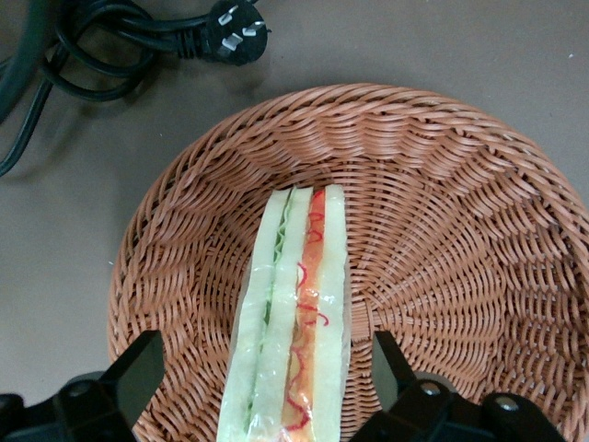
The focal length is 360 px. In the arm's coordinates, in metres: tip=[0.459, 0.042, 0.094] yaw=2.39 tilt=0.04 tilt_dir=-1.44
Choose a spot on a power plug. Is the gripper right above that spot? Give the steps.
Power plug: at (229, 31)
Spot straight below the gripper: (270, 340)
Gap right in the image: about -0.028 m
Gap up in the image: about 0.159 m
Image right, in the arm's axes = (cos(yaw), sin(yaw)) = (cos(2.39), sin(2.39)) = (-0.731, 0.683)
Image up, in the arm's axes = (-sin(yaw), cos(yaw)) = (-0.683, -0.731)
Move = gap right * image right + gap up * image up = -0.028 * (-0.731, 0.683) + 0.159 * (-0.683, -0.731) = (-0.088, -0.135) m
New position = tip + move = (0.459, 0.042) + (-0.088, -0.135) = (0.371, -0.093) m
Length of the move = sqrt((-0.088)^2 + (-0.135)^2) = 0.161 m
Lined up (within 0.02 m)? 0.161 >= 0.02, so no
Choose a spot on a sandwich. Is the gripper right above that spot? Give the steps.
Sandwich: at (295, 312)
Spot straight below the gripper: (270, 340)
Gap right in the image: about 0.011 m
Gap up in the image: about 0.010 m
Image right, in the arm's axes = (cos(yaw), sin(yaw)) = (cos(2.39), sin(2.39)) = (-0.731, 0.683)
Image up, in the arm's axes = (-sin(yaw), cos(yaw)) = (-0.683, -0.731)
Move = gap right * image right + gap up * image up = 0.011 * (-0.731, 0.683) + 0.010 * (-0.683, -0.731) = (-0.015, 0.000) m
New position = tip + move = (0.459, 0.042) + (-0.015, 0.000) = (0.444, 0.042) m
Length of the move = sqrt((-0.015)^2 + 0.000^2) = 0.015 m
Lined up (within 0.02 m)? 0.015 < 0.02, so yes
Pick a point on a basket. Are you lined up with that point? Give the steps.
Basket: at (443, 229)
Spot straight below the gripper: (270, 340)
Gap right in the image: about 0.106 m
Gap up in the image: about 0.039 m
Image right, in the arm's axes = (cos(yaw), sin(yaw)) = (cos(2.39), sin(2.39)) = (-0.731, 0.683)
Image up, in the arm's axes = (-sin(yaw), cos(yaw)) = (-0.683, -0.731)
Move = gap right * image right + gap up * image up = 0.106 * (-0.731, 0.683) + 0.039 * (-0.683, -0.731) = (-0.104, 0.044) m
New position = tip + move = (0.459, 0.042) + (-0.104, 0.044) = (0.355, 0.086) m
Length of the move = sqrt((-0.104)^2 + 0.044^2) = 0.113 m
Lined up (within 0.02 m)? 0.113 >= 0.02, so no
